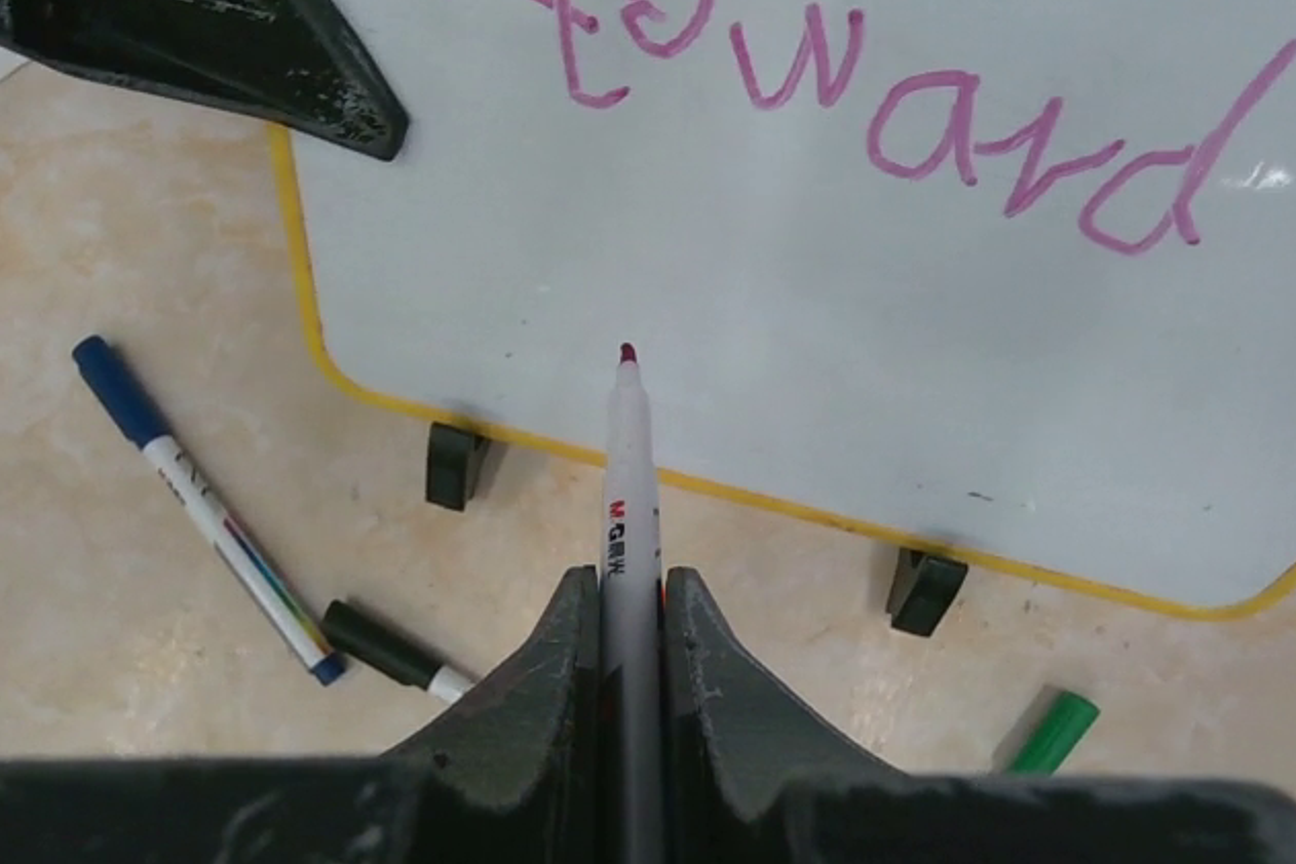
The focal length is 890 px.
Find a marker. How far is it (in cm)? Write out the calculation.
Location: (105, 374)
Opposite edges: (82, 341), (331, 680)
Apparent size = sqrt((331 - 82)**2 + (680 - 341)**2) = 421 px
Real size ~ 14.2 cm
Distance from the camera = focal length * real size / apparent size = 890 * 14.2 / 421 = 30.0 cm
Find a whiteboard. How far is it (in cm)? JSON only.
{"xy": [1097, 376], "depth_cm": 21.8}
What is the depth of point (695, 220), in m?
0.211
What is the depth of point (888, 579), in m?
0.295
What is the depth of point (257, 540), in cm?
30.1
